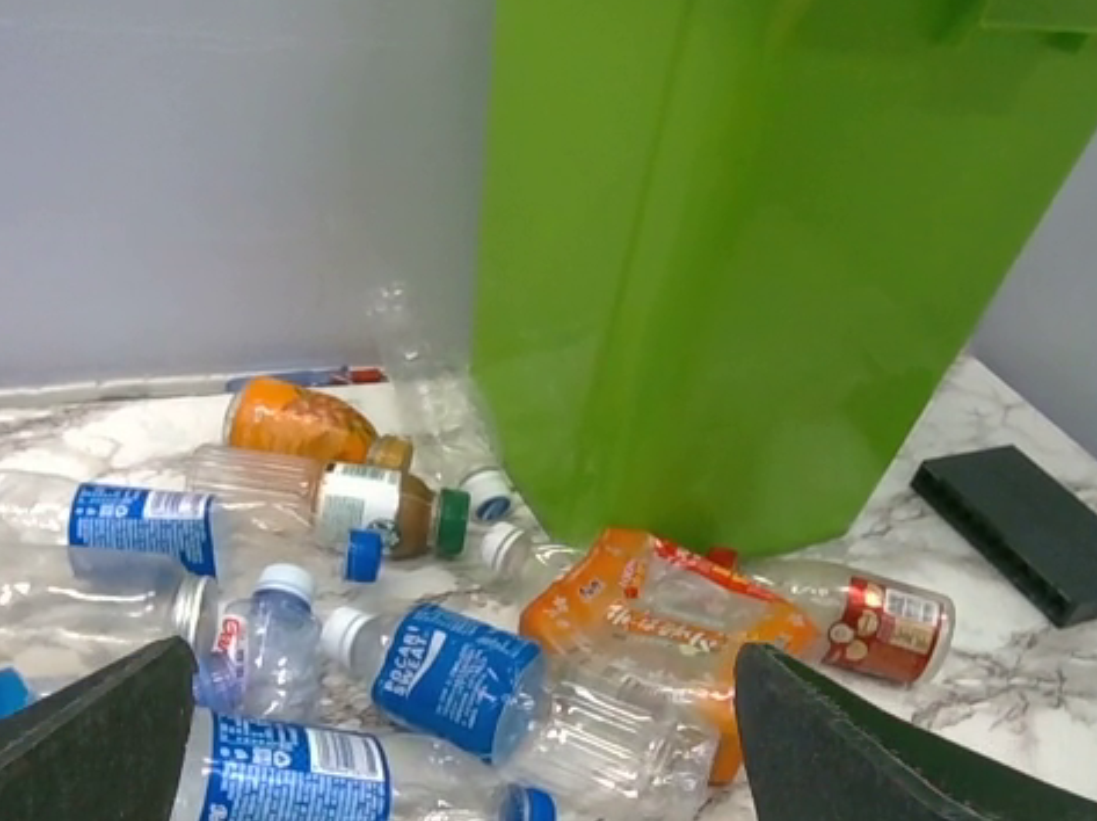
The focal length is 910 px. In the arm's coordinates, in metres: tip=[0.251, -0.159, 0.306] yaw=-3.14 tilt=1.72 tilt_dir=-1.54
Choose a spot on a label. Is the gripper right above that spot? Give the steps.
Label: at (453, 671)
Where the gripper would land: below the picture
Offset right in the picture ≈ 0.013 m
Offset up in the picture ≈ 0.195 m
Picture right, in the arm's axes = (cos(yaw), sin(yaw)) = (cos(-3.14), sin(-3.14)) = (-1.000, -0.002)
Picture up, in the arm's axes = (-sin(yaw), cos(yaw)) = (0.002, -1.000)
Move = offset right × picture right + offset up × picture up = 0.013 × (-1.000, -0.002) + 0.195 × (0.002, -1.000) = (-0.013, -0.195) m
Goal = tip + move = (0.251, -0.159) + (-0.013, -0.195) = (0.238, -0.354) m
Length of the move = √((-0.013)² + (-0.195)²) = 0.195 m
Lined up (within 0.02 m)? 0.195 ≥ 0.02, so no
